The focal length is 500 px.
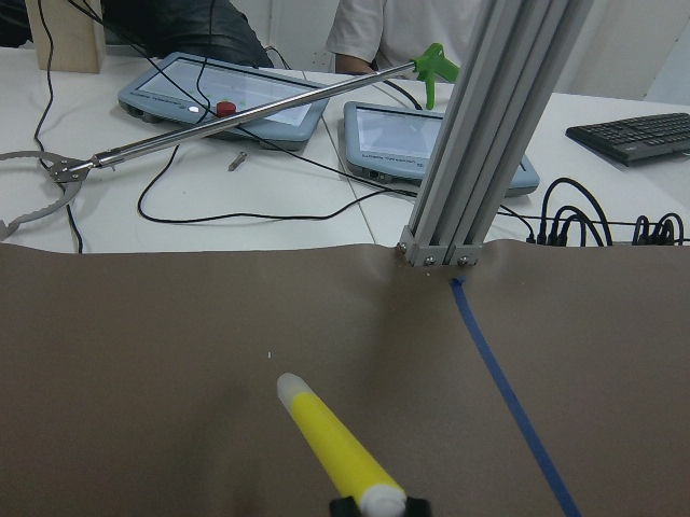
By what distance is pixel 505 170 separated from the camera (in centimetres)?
38.4

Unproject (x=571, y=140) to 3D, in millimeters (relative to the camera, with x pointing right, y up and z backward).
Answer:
(447, 237, -986)

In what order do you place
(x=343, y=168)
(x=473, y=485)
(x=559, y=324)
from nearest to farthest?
(x=473, y=485), (x=559, y=324), (x=343, y=168)

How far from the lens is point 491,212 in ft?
1.345

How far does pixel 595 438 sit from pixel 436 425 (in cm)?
11.2

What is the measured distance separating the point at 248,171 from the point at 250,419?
1.524 feet

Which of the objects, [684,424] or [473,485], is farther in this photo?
[684,424]

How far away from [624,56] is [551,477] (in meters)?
2.213

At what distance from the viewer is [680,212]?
2.730 feet

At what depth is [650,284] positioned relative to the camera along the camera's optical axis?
1.578 ft

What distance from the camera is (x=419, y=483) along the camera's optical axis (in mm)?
288

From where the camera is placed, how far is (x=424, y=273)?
16.81 inches

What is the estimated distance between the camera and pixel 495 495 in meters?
0.290

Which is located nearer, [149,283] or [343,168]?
[149,283]

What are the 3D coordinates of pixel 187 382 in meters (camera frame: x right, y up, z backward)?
(-0.098, -0.076, -0.310)

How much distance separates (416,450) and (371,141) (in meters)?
0.554

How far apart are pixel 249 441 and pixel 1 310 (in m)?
0.187

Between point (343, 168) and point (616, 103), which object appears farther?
point (616, 103)

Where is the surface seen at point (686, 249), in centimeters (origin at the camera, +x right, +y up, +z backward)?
(37.3, 1.2, -54.4)

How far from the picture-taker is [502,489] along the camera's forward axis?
294mm

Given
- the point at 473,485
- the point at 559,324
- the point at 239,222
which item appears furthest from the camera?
the point at 239,222

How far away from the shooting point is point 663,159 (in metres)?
0.990

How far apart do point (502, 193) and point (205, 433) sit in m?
0.279
